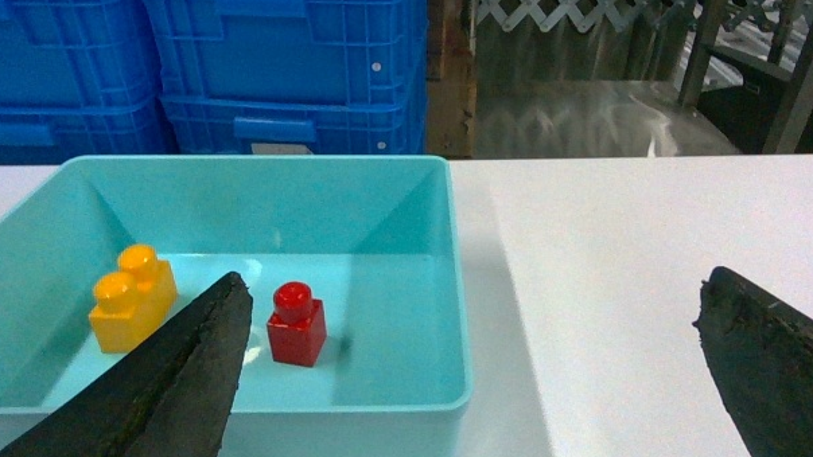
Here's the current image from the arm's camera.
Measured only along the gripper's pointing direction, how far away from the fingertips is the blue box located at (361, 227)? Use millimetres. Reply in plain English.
Counting only the direction the gripper points, the blue box located at (361, 227) is ahead of the jaw tips by 305 mm.

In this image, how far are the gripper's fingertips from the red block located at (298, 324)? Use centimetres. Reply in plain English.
The red block located at (298, 324) sits 29.5 cm from the gripper's fingertips.

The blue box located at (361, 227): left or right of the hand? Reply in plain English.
The lateral correction needed for the blue box located at (361, 227) is to the left.

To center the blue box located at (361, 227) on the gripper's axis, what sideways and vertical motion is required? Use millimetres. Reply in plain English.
The alignment correction needed for the blue box located at (361, 227) in the gripper's frame is 65 mm left and 223 mm down.

